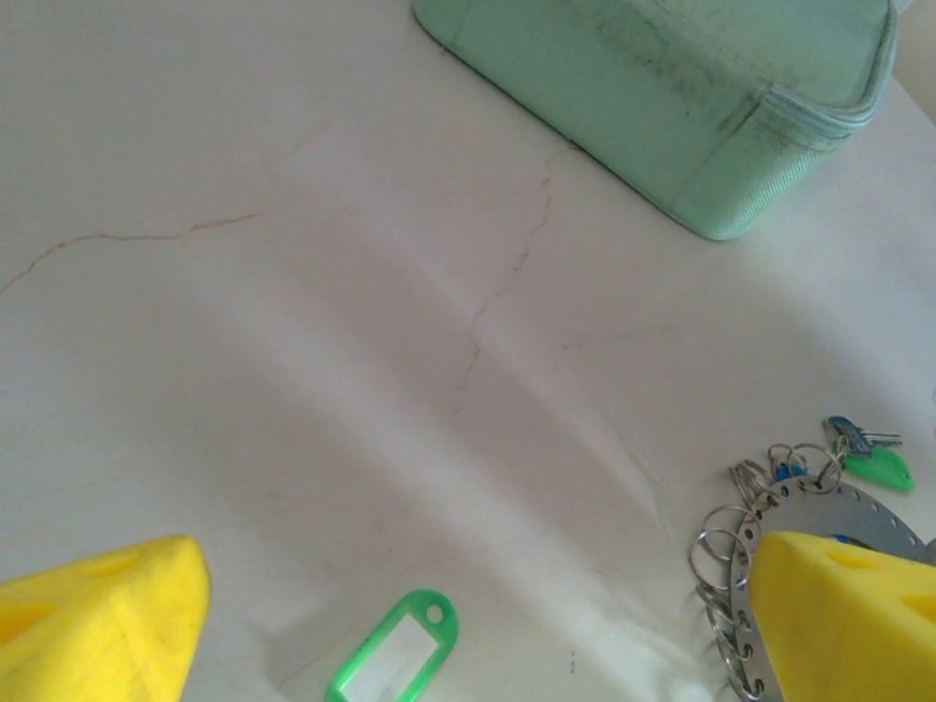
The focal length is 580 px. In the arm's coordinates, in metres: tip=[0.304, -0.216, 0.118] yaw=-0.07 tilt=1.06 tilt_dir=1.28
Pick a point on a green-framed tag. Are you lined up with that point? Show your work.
Green-framed tag: at (395, 667)
Where the gripper would land if lowered straight down: (358, 634)
Gap right in the picture ≈ 0.012 m
Gap up in the picture ≈ -0.009 m
Picture right, in the arm's axes = (cos(yaw), sin(yaw)) = (cos(-0.07), sin(-0.07)) = (0.998, -0.070)
Picture up, in the arm's axes = (-sin(yaw), cos(yaw)) = (0.070, 0.998)
Move = gap right * picture right + gap up * picture up = 0.012 * (0.998, -0.070) + (-0.009) * (0.070, 0.998) = (0.011, -0.010) m
Target = tip + move = (0.304, -0.216) + (0.011, -0.010) = (0.315, -0.226) m
Distance to move = sqrt(0.011^2 + (-0.010)^2) = 0.015 m
Lined up (within 0.02 m)? 0.015 < 0.02, so yes
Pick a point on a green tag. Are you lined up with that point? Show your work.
Green tag: at (881, 467)
Where the gripper would land if lowered straight down: (358, 634)
Gap right in the picture ≈ 0.252 m
Gap up in the picture ≈ 0.081 m
Picture right, in the arm's axes = (cos(yaw), sin(yaw)) = (cos(-0.07), sin(-0.07)) = (0.998, -0.070)
Picture up, in the arm's axes = (-sin(yaw), cos(yaw)) = (0.070, 0.998)
Move = gap right * picture right + gap up * picture up = 0.252 * (0.998, -0.070) + 0.081 * (0.070, 0.998) = (0.257, 0.063) m
Target = tip + move = (0.304, -0.216) + (0.257, 0.063) = (0.561, -0.153) m
Distance to move = sqrt(0.257^2 + 0.063^2) = 0.265 m
Lined up (within 0.02 m)? 0.265 >= 0.02, so no
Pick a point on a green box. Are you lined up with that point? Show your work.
Green box: at (674, 103)
Where the gripper would land if lowered straight down: (358, 634)
Gap right in the picture ≈ 0.124 m
Gap up in the picture ≈ 0.236 m
Picture right, in the arm's axes = (cos(yaw), sin(yaw)) = (cos(-0.07), sin(-0.07)) = (0.998, -0.070)
Picture up, in the arm's axes = (-sin(yaw), cos(yaw)) = (0.070, 0.998)
Move = gap right * picture right + gap up * picture up = 0.124 * (0.998, -0.070) + 0.236 * (0.070, 0.998) = (0.140, 0.227) m
Target = tip + move = (0.304, -0.216) + (0.140, 0.227) = (0.444, 0.011) m
Distance to move = sqrt(0.140^2 + 0.227^2) = 0.267 m
Lined up (within 0.02 m)? 0.267 >= 0.02, so no
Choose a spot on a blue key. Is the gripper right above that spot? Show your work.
Blue key: at (856, 435)
Where the gripper would land if lowered straight down: (358, 634)
Gap right in the picture ≈ 0.242 m
Gap up in the picture ≈ 0.096 m
Picture right, in the arm's axes = (cos(yaw), sin(yaw)) = (cos(-0.07), sin(-0.07)) = (0.998, -0.070)
Picture up, in the arm's axes = (-sin(yaw), cos(yaw)) = (0.070, 0.998)
Move = gap right * picture right + gap up * picture up = 0.242 * (0.998, -0.070) + 0.096 * (0.070, 0.998) = (0.248, 0.079) m
Target = tip + move = (0.304, -0.216) + (0.248, 0.079) = (0.552, -0.137) m
Distance to move = sqrt(0.248^2 + 0.079^2) = 0.260 m
Lined up (within 0.02 m)? 0.260 >= 0.02, so no
